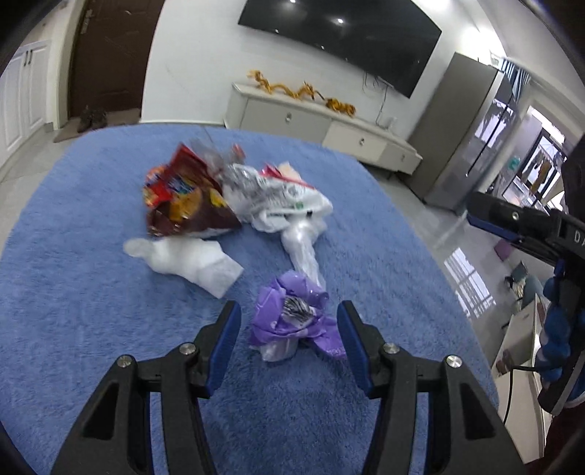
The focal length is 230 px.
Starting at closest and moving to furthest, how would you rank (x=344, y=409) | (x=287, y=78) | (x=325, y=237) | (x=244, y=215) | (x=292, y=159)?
(x=344, y=409), (x=244, y=215), (x=325, y=237), (x=292, y=159), (x=287, y=78)

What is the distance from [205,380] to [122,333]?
0.338 feet

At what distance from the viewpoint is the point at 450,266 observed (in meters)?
1.34

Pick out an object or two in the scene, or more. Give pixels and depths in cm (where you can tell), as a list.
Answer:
- crumpled purple bag (292, 320): 12.4 cm
- white plastic bag (282, 204): 19.6 cm
- big blue rug (73, 255)
- white tissue (189, 262): 14.9 cm

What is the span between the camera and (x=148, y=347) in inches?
4.65

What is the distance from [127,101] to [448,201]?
11.470ft

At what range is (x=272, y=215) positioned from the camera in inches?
7.75

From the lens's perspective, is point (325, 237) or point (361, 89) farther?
point (361, 89)

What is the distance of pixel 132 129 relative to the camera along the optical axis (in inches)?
11.35

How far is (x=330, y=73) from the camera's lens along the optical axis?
4.169 ft

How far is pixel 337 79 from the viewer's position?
132.1 centimetres

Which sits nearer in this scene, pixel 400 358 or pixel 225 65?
pixel 400 358

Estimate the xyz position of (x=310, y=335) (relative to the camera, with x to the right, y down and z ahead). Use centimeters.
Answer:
(1.4, 5.6, 13.3)

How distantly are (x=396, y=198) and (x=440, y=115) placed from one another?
1088mm

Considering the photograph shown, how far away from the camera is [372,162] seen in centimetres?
174.1

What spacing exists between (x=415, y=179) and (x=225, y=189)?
2347 mm

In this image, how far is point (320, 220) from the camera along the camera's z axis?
0.21m

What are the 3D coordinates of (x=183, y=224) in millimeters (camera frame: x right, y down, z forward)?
(-69, -14, 136)
